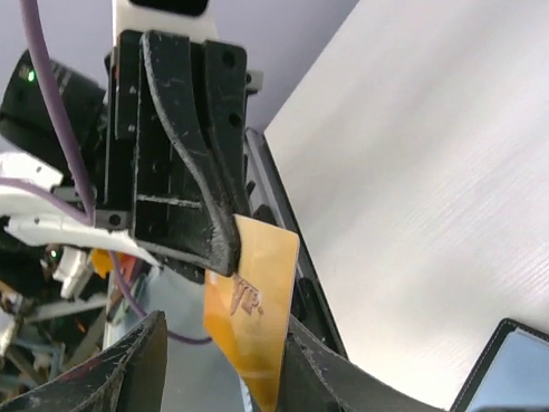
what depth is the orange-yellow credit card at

14.5 centimeters

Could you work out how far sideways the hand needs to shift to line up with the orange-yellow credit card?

Right 0.9 centimeters

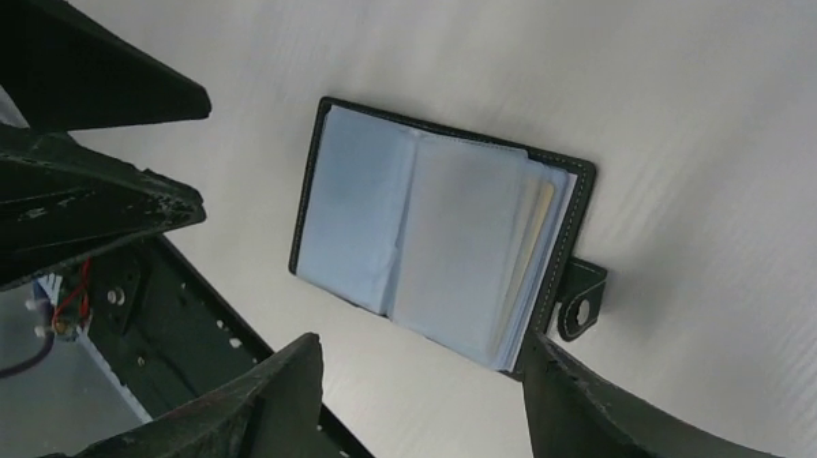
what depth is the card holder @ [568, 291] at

23.1 centimeters

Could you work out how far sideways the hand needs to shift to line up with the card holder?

Right 6.1 centimeters

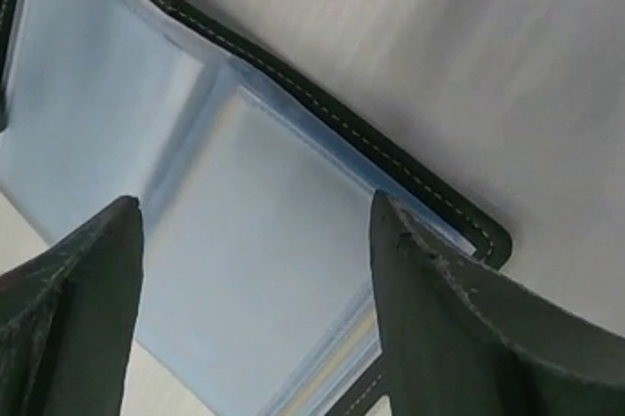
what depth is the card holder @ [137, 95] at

19.9 centimeters

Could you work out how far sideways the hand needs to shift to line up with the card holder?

Left 3.5 centimeters

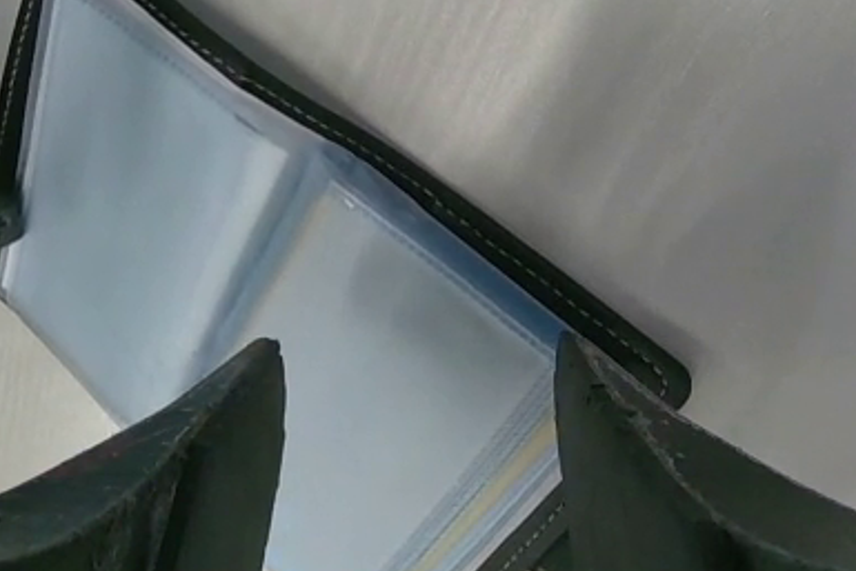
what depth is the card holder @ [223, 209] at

18.0 centimeters

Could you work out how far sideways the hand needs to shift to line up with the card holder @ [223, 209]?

Left 4.1 centimeters

